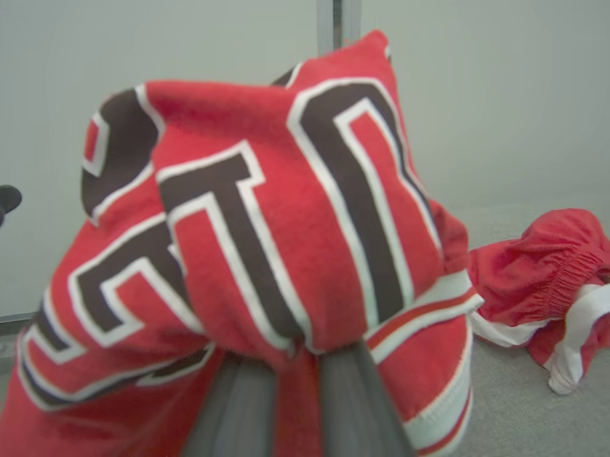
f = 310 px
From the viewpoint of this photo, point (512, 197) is 85.2cm away.
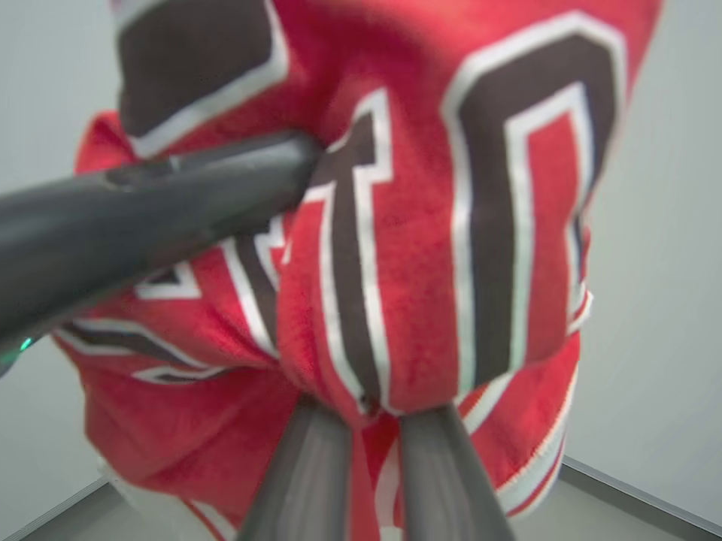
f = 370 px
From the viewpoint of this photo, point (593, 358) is 54.5cm away.
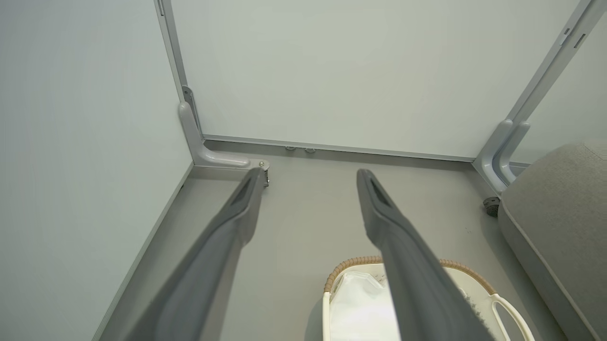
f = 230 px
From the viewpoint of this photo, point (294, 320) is 45.2cm away.
